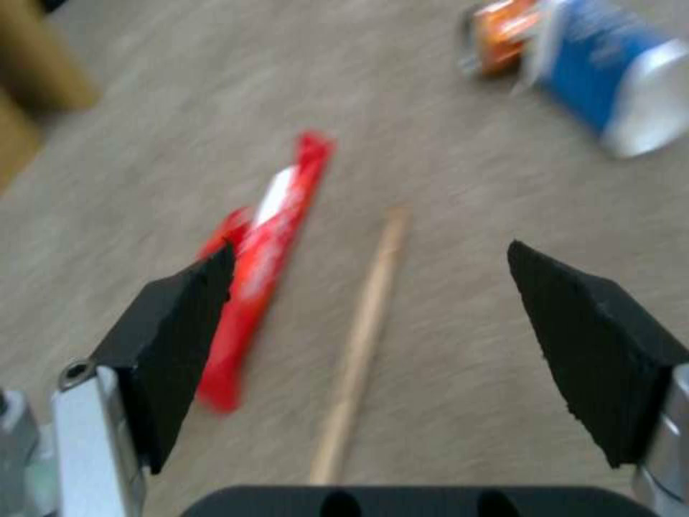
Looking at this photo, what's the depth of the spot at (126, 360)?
about 2.9 inches
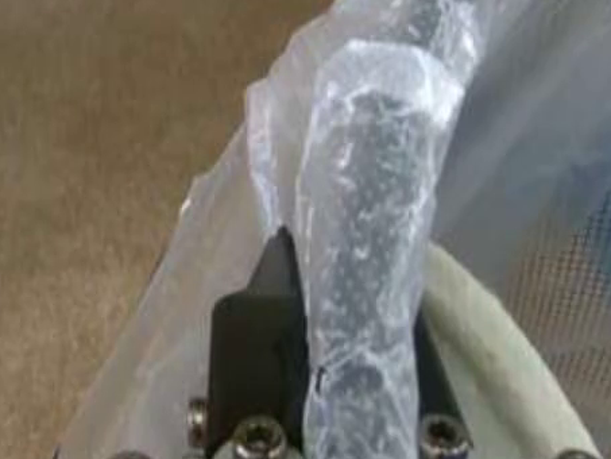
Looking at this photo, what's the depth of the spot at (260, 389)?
about 4.1 inches
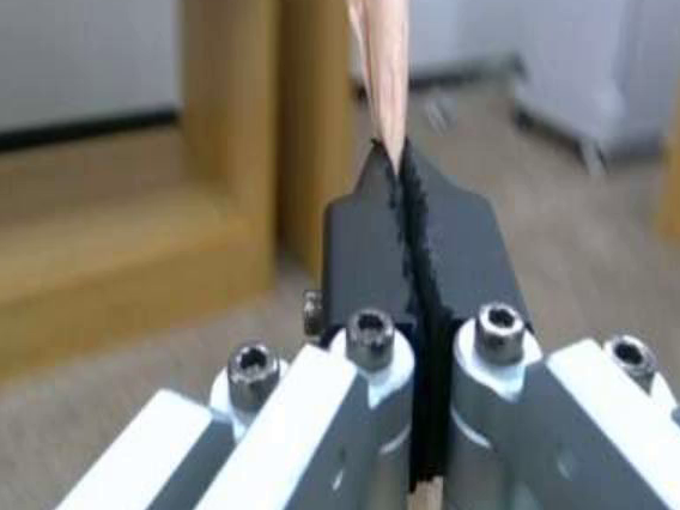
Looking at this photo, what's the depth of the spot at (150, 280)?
about 30.0 inches
